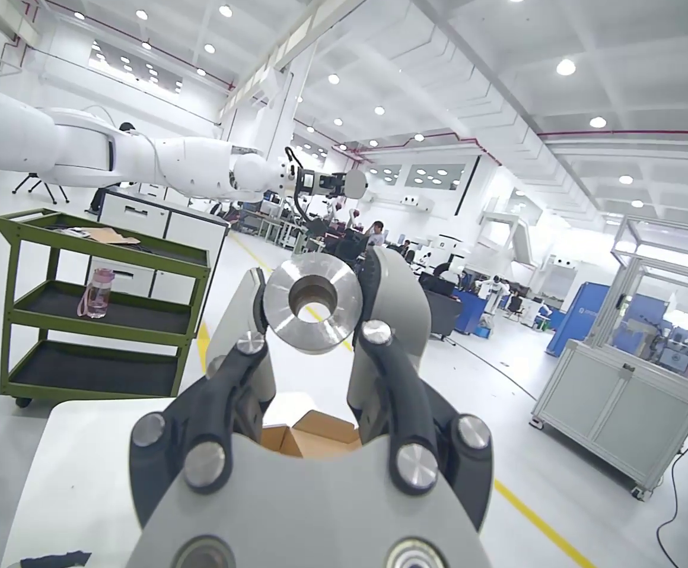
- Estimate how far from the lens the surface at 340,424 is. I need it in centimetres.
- About 67.0 centimetres from the camera.
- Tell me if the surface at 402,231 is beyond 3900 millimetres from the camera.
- yes
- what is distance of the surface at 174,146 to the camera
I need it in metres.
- 0.467 metres from the camera.
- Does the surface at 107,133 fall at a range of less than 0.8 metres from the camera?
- yes
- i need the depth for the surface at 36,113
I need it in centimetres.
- 30.9 centimetres, roughly.
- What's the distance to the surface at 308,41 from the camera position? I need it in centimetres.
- 360.5 centimetres.
